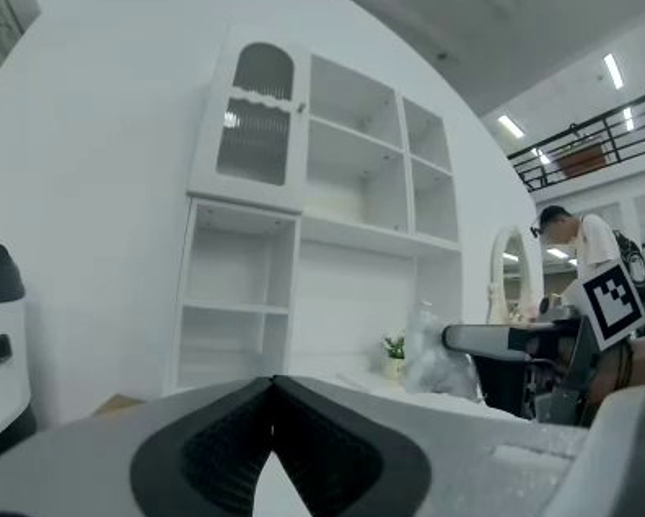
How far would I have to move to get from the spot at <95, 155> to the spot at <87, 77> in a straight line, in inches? 16.2 in
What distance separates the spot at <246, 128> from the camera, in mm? 590 mm
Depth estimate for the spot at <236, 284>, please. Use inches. 30.3 in
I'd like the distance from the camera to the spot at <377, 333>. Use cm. 101.4 cm
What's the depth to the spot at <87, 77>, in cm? 56.1 cm
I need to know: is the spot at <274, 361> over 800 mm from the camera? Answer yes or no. no
